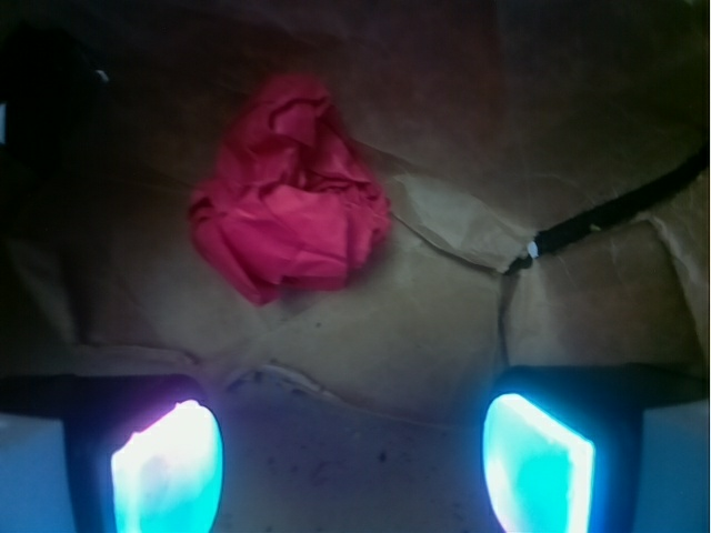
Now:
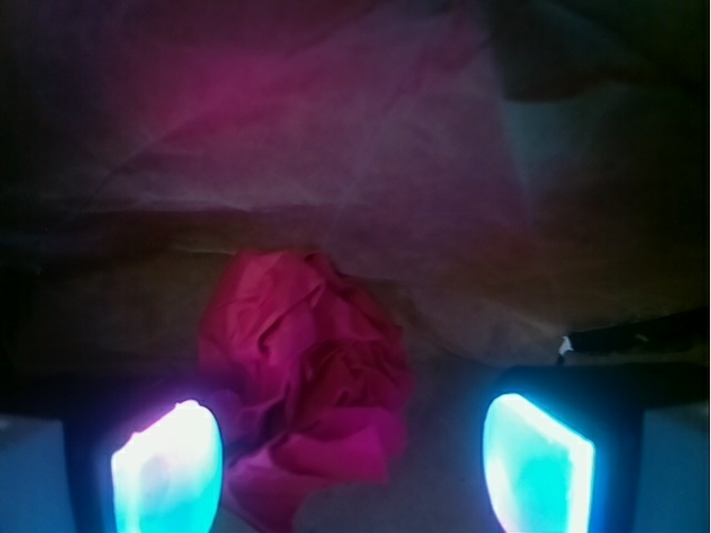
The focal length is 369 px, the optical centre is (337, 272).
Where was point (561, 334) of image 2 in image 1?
[529, 236]
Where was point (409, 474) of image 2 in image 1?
[369, 324]
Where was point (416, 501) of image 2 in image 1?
[369, 345]
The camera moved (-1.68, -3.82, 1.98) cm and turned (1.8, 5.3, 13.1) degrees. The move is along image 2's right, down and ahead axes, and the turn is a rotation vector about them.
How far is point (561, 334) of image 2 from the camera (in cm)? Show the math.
Match in image 1: (529, 236)
Lens distortion: too large to triangulate
Depth ≈ 10.4 cm
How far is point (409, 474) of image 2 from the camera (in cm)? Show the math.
Match in image 1: (369, 324)
Lens distortion: small
Corrected for the turn = (369, 324) rotated by (-1.8, -5.3, -13.1) degrees = (347, 331)
Disparity in y = 331 − 474 = -143 px
Pixels from centre = 331 − 272 = 59 px
Depth = (focal length × move down − pixels from centre × move ahead) / disparity = (369 × (-3.82) − 59 × 1.98) / (-143) = (-1409.58 − 116.82) / (-143) = -1526.4 / (-143) = 10.7 cm
